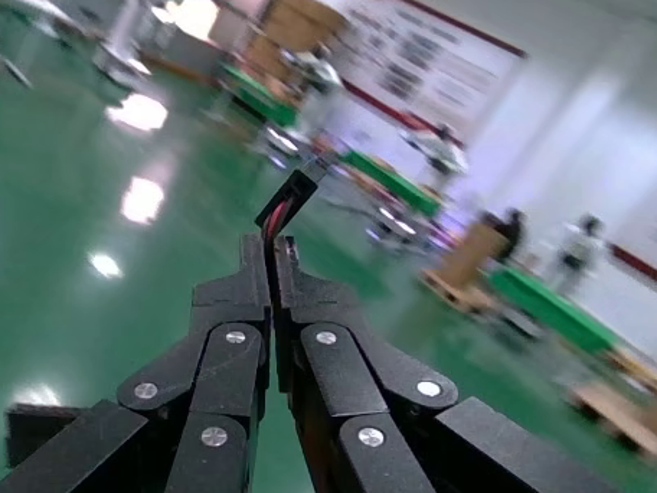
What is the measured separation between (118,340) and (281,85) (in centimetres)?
443.4

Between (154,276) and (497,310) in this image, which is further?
(497,310)

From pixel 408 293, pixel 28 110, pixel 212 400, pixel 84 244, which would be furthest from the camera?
pixel 408 293

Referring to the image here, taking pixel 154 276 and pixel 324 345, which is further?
pixel 154 276

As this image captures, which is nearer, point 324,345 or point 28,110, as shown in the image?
point 324,345

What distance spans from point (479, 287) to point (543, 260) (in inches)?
20.35

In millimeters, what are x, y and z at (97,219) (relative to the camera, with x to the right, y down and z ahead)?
(-1204, -140, 3142)

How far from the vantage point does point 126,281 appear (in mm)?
2791

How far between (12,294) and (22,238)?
454 mm

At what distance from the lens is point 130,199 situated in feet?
11.71

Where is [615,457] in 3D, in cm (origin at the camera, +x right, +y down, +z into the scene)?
(171.7, 128.3, 411.2)

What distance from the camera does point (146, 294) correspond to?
9.207ft

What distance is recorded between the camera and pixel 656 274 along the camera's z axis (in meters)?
5.35

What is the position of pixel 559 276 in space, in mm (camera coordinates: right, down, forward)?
(1696, 222, 5020)

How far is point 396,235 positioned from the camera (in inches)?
224.10

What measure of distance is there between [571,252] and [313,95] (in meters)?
2.81

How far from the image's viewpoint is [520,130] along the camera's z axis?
5.96m

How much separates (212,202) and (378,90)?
2998 mm

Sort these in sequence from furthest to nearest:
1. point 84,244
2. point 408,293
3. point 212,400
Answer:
point 408,293 → point 84,244 → point 212,400

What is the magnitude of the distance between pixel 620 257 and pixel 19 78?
15.954ft

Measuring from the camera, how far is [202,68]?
6888mm

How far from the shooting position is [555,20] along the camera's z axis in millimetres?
5909

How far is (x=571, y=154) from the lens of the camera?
18.724 feet
